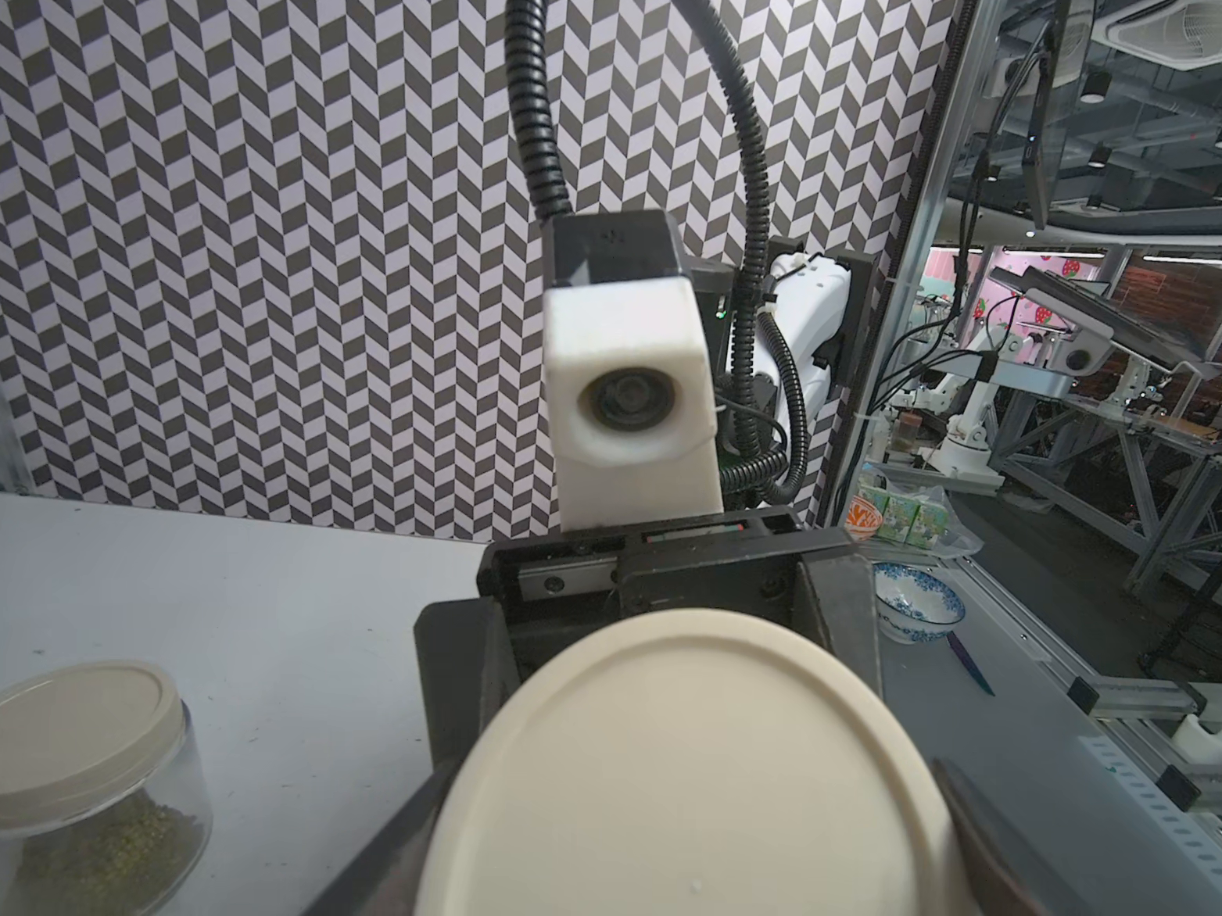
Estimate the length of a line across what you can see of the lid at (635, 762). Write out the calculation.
True size: about 6.6 cm
Opposite edges: (464, 762), (923, 762)
Apparent size = 923 - 464 = 459 px
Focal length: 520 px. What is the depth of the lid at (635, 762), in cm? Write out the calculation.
Distance = focal length * true size / apparent size = 520 * 6.6 / 459 = 7.5 cm
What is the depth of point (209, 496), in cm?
64.7
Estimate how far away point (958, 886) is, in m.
0.072
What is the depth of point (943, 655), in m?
0.604
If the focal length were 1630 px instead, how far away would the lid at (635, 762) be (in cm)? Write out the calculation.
Distance = focal length * true size / apparent size = 1630 * 6.6 / 459 = 23.4 cm
